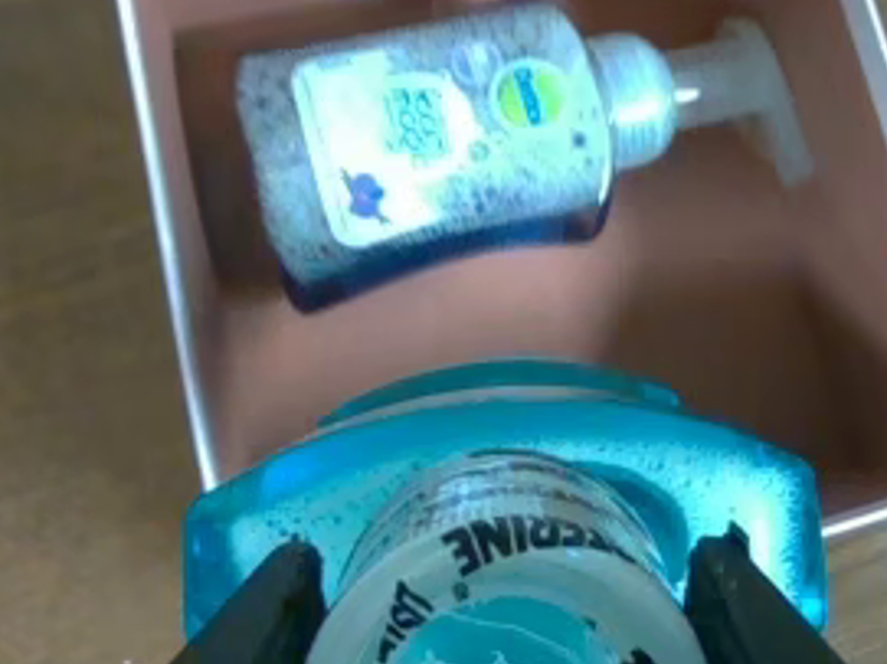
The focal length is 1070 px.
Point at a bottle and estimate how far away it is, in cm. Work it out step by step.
Pixel: (443, 135)
Edge pixels: (261, 187), (774, 54)
Apparent span = √((774 - 261)² + (187 - 54)²) = 530 px
Real span ≈ 16.5 cm
Distance from the camera = focal length · real span / apparent span = 1070 · 16.5 / 530 = 33.3 cm
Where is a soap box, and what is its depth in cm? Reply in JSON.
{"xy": [764, 296], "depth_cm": 35.7}
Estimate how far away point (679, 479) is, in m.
0.115
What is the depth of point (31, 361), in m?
0.327
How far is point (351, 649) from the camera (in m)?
0.079
